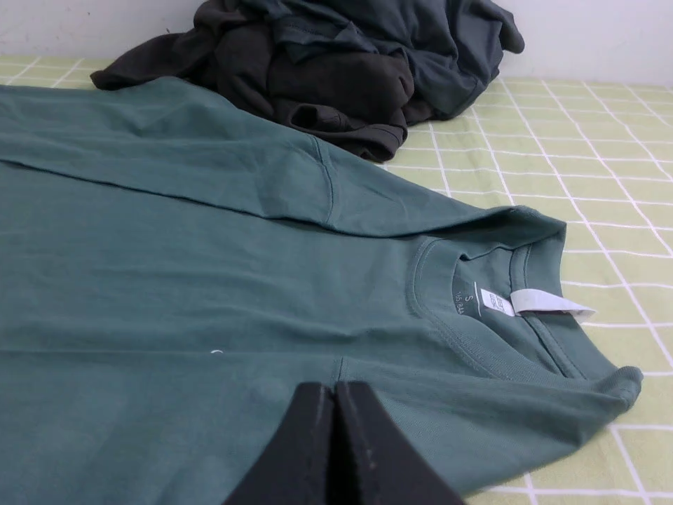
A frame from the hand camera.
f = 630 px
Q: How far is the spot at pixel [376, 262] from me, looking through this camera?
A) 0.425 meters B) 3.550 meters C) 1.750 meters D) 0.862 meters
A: A) 0.425 meters
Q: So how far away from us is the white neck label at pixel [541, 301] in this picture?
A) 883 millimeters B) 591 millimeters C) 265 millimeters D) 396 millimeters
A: D) 396 millimeters
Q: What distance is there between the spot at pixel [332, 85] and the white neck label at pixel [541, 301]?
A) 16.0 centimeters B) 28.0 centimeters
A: B) 28.0 centimeters
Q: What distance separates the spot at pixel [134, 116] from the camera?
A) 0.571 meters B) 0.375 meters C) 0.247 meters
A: A) 0.571 meters
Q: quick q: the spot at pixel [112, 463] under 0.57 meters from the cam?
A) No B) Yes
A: B) Yes
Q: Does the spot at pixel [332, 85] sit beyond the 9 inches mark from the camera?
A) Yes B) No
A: A) Yes
